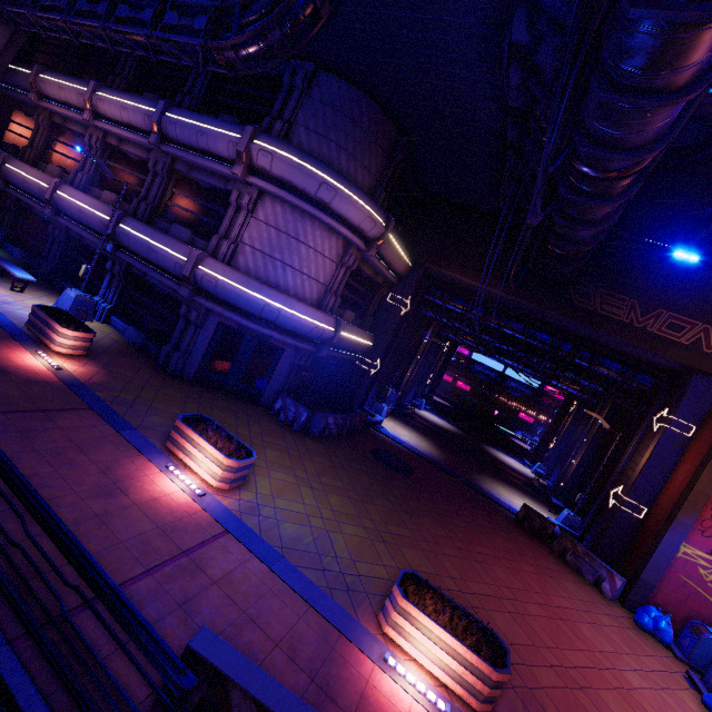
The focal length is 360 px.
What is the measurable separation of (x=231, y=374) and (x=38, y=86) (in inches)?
712

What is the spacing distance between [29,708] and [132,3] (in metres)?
17.6

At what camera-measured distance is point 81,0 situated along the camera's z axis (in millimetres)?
12469

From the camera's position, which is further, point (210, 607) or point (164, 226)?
point (164, 226)

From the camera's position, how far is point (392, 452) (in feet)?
57.2

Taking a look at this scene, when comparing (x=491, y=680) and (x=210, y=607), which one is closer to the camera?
(x=210, y=607)

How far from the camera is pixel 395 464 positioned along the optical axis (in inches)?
614

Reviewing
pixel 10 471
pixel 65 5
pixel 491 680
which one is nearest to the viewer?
pixel 10 471

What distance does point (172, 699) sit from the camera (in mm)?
3869

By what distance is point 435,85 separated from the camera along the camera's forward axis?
11211mm

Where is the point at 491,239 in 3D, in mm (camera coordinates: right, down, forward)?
(6704, -5766, 17656)

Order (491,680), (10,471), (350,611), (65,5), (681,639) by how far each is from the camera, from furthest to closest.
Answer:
(65,5)
(681,639)
(350,611)
(491,680)
(10,471)

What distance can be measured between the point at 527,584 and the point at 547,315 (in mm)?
11704

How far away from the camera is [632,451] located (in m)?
16.7

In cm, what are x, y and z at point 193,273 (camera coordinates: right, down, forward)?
(-578, -294, 1262)

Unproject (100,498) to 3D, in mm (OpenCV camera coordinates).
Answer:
(-4648, 2602, 6480)

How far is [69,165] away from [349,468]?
2062 centimetres

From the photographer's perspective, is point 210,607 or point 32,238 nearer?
point 210,607

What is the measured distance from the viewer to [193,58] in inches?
578

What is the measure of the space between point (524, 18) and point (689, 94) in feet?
12.9

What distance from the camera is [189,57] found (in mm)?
15445

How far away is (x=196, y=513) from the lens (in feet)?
23.8

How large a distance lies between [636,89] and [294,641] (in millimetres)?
10682
